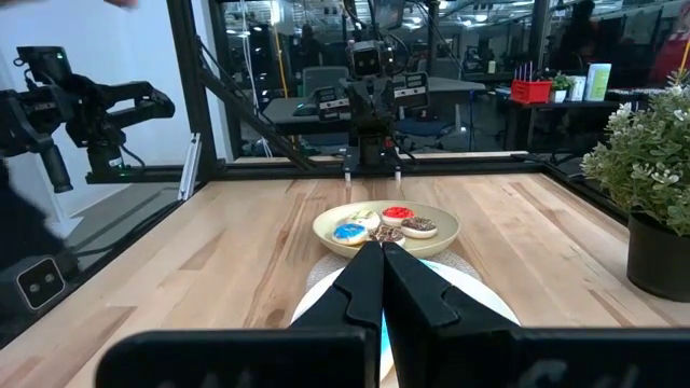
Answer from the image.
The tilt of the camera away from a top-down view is 68°.
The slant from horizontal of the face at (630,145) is 68°.
